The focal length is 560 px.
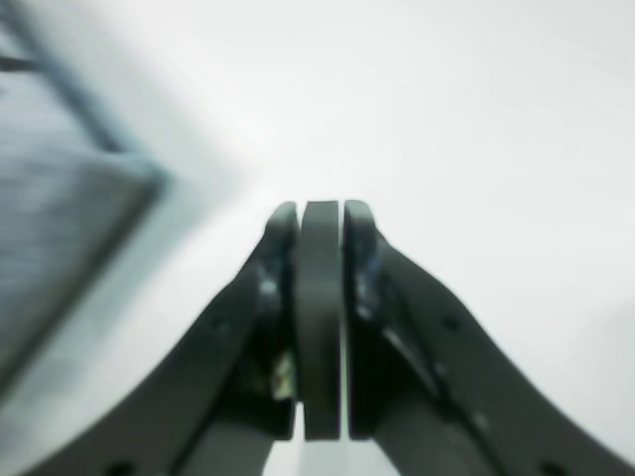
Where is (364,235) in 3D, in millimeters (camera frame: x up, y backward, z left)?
(0, -94, -8)

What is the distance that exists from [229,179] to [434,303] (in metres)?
0.119

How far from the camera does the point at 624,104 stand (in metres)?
0.140

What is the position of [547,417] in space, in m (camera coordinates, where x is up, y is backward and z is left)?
(-0.021, -0.062, -0.027)

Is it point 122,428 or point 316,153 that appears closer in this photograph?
point 122,428

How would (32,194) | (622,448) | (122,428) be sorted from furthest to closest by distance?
(32,194) → (622,448) → (122,428)

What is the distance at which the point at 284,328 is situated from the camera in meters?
0.090

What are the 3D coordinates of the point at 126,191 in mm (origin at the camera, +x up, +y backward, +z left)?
(14, -184, 60)

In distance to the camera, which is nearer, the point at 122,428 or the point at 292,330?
the point at 122,428

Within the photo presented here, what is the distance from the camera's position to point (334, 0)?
0.177 meters

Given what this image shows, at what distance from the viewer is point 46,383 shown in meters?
0.219

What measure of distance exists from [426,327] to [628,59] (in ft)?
0.351

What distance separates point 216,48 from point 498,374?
0.160 metres

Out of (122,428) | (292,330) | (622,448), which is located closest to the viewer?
(122,428)

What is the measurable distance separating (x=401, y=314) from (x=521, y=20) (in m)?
0.109

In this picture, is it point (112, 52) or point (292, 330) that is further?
point (112, 52)

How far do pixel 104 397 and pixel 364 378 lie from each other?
14.9 centimetres

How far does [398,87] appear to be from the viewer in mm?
167

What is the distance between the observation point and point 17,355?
0.210 metres

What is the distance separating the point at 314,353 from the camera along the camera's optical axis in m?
0.088

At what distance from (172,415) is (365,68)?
0.432 ft

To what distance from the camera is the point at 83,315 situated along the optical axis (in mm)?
213

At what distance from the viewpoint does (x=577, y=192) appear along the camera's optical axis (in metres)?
0.143
